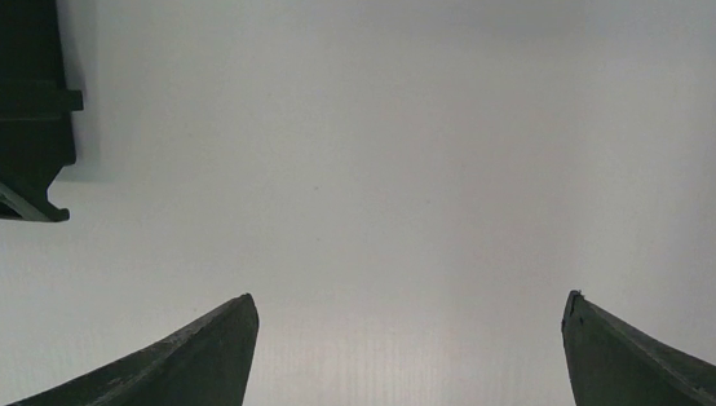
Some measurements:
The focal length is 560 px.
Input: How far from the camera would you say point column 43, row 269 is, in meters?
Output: Approximately 0.319 meters.
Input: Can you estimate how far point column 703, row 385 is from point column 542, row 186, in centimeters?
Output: Roughly 18.5 centimeters.
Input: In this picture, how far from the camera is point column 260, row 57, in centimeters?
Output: Its depth is about 27.5 centimeters.
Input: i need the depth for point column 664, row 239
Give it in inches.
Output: That's 9.9 inches.
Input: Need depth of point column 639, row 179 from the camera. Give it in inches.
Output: Its depth is about 9.8 inches.
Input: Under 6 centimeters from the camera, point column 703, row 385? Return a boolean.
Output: False
